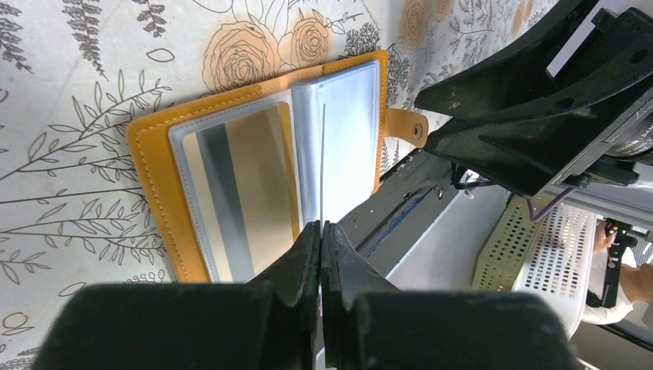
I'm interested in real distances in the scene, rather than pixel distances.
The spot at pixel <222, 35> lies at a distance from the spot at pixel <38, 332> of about 0.13 metres.
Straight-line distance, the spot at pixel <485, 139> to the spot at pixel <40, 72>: 0.21 metres.
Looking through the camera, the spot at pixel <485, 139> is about 0.20 metres away.
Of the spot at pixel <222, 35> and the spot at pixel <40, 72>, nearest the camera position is the spot at pixel <40, 72>.
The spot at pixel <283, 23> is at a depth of 0.15 metres.
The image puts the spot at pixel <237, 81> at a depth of 0.14 metres.
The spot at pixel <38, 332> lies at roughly 0.11 metres from the camera.
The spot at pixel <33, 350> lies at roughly 0.12 metres from the camera.
